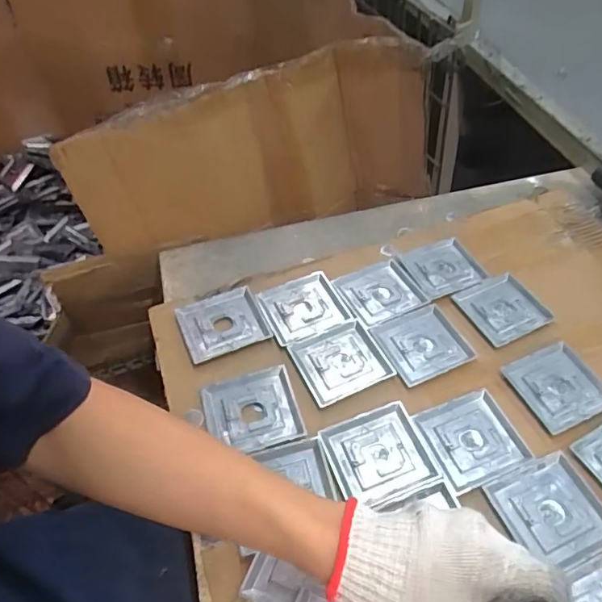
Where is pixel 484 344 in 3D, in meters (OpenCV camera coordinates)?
(0.208, 0.049, 0.541)

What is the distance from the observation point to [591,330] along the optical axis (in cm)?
53.9

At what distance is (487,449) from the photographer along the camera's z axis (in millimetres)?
451

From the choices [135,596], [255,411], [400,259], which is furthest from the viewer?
[400,259]

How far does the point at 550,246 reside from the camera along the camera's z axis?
62.9 cm

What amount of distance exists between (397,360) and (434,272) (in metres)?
0.146

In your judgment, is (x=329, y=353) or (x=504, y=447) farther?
(x=329, y=353)

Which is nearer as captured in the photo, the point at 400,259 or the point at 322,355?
the point at 322,355

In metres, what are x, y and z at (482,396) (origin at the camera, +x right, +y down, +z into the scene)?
(0.188, 0.099, 0.492)

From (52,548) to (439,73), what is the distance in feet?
2.376

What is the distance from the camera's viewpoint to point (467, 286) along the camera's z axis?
23.58 inches

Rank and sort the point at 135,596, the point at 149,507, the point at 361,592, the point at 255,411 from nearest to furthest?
the point at 361,592 < the point at 149,507 < the point at 135,596 < the point at 255,411

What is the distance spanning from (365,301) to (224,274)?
200 millimetres

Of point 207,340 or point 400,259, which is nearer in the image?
point 207,340

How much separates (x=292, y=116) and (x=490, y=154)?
0.631 m

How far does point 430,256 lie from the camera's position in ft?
2.103

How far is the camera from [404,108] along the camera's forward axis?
2.473 feet

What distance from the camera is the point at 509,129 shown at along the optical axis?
3.613ft

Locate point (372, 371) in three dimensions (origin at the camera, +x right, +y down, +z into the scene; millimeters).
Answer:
(79, 77, 533)

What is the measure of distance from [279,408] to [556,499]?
27.8 cm

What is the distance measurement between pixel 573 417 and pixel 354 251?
334mm

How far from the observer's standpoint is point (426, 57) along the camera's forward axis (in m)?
0.697

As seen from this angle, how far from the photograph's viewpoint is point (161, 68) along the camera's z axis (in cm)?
164.2
